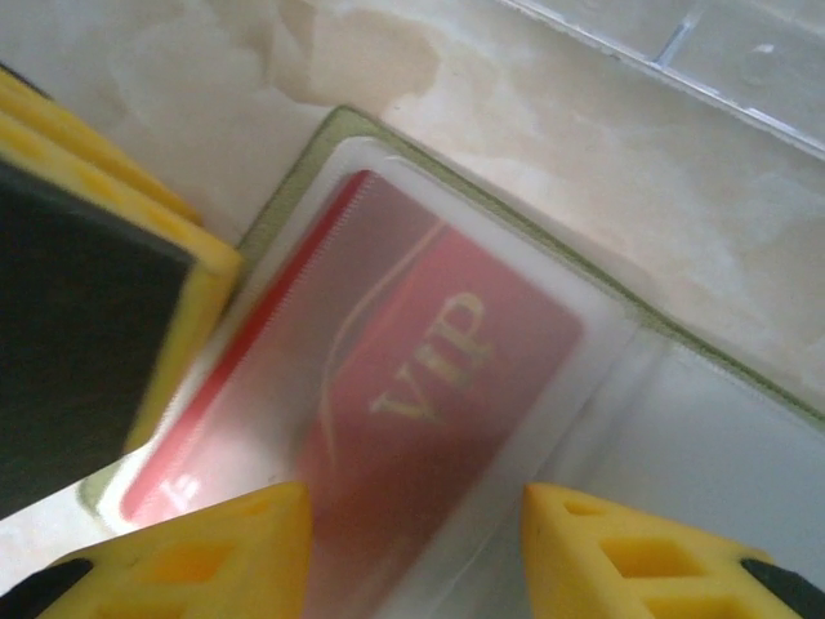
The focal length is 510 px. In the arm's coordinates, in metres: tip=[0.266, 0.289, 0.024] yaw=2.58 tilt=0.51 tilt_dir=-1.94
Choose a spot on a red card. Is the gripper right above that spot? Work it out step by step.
Red card: pixel (426, 374)
Spot straight below the gripper: (421, 489)
Error right in the image ≈ 0.001 m
Error up in the image ≈ 0.023 m
Image right, in the arm's axes = (cos(yaw), sin(yaw)) = (cos(2.58), sin(2.58)) = (-0.846, 0.533)
Image up, in the arm's axes = (-sin(yaw), cos(yaw)) = (-0.533, -0.846)
Move = error right × image right + error up × image up = 0.001 × (-0.846, 0.533) + 0.023 × (-0.533, -0.846) = (-0.013, -0.019) m
New position = tip + move = (0.266, 0.289) + (-0.013, -0.019) = (0.253, 0.270) m
Length of the move = √((-0.013)² + (-0.019)²) = 0.023 m
Lined up (within 0.02 m)? 0.023 ≥ 0.02, so no
